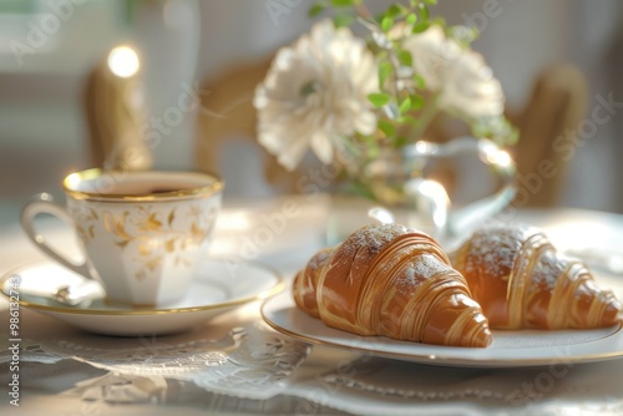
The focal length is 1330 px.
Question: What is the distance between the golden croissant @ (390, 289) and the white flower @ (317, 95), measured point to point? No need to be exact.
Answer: 213mm

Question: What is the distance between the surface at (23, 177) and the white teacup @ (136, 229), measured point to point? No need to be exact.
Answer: 545mm

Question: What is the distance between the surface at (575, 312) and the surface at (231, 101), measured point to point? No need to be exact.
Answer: 642mm

